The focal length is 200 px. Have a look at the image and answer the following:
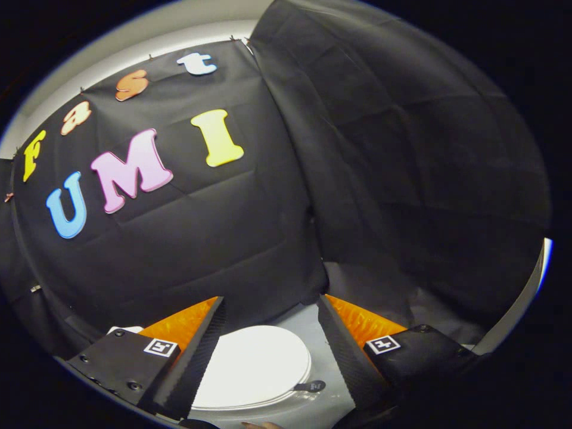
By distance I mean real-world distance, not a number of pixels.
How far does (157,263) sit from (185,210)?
30.9 cm

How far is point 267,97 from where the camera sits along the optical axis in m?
0.914

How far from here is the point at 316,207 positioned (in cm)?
101.8

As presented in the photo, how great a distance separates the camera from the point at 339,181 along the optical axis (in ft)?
2.784

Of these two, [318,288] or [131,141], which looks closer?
[131,141]

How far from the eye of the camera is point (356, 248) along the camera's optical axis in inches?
35.91

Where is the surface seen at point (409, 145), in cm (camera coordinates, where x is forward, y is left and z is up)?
(49.6, -39.7, 25.4)

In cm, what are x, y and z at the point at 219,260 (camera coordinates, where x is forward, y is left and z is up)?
(81.3, 29.5, -23.2)

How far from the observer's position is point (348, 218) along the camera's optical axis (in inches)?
35.16

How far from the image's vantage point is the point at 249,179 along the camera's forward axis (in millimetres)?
867

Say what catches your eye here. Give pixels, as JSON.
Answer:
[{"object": "closed plastic toilet lid", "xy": [252, 366]}]

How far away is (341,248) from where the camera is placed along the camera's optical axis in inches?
39.34

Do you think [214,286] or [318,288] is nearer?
[214,286]

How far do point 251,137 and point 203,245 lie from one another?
0.619m

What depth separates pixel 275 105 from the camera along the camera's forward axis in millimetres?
928

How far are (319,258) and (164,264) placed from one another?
84.7 cm

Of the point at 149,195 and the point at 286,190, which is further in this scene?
the point at 286,190

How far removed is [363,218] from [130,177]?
3.436 ft
